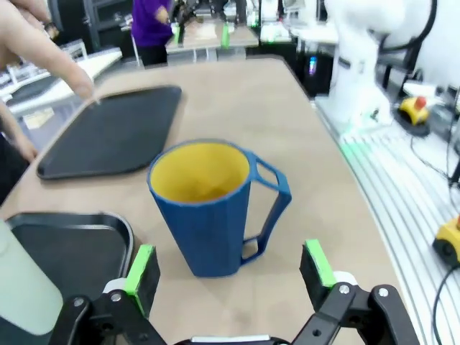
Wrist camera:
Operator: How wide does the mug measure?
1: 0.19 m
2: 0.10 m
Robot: 2
